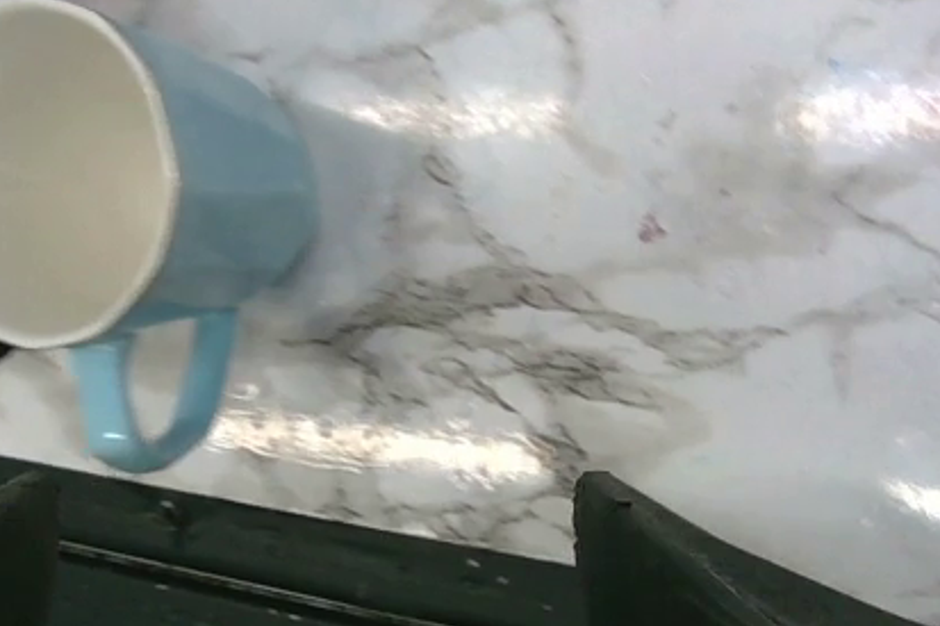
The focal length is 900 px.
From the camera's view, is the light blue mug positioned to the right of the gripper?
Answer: no
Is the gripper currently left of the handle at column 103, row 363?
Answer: no
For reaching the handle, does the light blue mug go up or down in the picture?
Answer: down
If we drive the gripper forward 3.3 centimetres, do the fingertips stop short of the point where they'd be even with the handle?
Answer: yes
